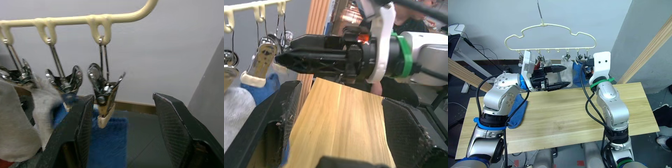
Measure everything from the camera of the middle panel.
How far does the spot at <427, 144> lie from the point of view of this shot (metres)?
0.06 m
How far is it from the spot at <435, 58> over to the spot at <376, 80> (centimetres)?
7 cm
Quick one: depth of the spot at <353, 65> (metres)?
0.16 m
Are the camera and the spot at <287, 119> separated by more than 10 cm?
no
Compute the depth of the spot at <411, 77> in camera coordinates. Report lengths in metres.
0.18 m
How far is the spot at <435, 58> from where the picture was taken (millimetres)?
171 mm
